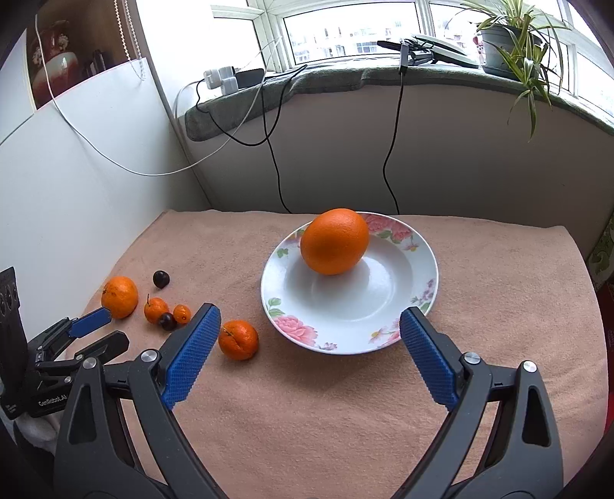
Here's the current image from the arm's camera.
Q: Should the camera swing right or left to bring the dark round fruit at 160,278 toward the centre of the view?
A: left
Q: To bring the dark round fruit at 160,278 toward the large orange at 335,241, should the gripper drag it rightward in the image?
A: yes
